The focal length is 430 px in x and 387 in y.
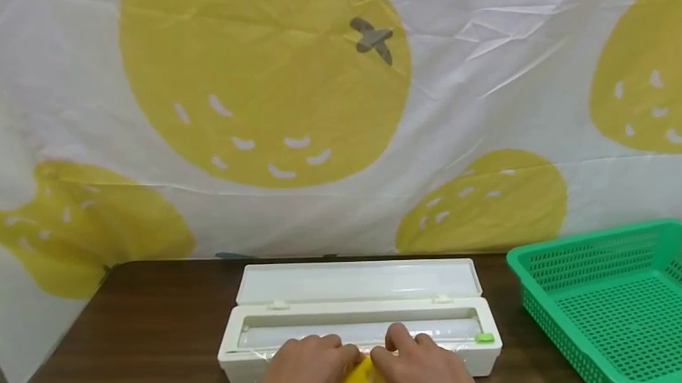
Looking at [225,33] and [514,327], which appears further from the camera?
[514,327]

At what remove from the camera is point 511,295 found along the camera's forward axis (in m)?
0.678

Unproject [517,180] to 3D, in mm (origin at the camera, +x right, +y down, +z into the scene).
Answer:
(288, -19, 677)

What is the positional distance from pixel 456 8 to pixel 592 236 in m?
0.448

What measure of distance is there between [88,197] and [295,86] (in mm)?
362

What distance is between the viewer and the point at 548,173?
0.675 meters

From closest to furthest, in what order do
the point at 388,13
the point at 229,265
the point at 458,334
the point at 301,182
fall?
the point at 388,13 → the point at 458,334 → the point at 301,182 → the point at 229,265

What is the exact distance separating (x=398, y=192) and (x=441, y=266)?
13.7cm

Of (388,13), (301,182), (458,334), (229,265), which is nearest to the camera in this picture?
(388,13)

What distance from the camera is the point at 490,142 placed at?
1.998ft

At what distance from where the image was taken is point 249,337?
1.788 feet

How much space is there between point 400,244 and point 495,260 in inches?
7.91

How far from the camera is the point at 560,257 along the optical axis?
2.086 ft

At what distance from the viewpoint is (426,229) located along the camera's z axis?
70.8 cm

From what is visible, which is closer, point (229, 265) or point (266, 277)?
point (266, 277)

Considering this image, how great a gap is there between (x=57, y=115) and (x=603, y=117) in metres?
0.735

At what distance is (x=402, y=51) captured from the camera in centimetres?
48.8

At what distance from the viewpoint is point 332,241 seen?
711mm

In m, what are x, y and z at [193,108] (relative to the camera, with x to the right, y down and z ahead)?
(-0.170, -0.107, 0.536)

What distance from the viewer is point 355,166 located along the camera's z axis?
1.937 feet

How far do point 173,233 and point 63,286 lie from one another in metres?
0.159

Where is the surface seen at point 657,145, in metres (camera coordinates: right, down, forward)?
(0.506, -0.083, 0.641)

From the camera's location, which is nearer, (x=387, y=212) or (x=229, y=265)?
(x=387, y=212)
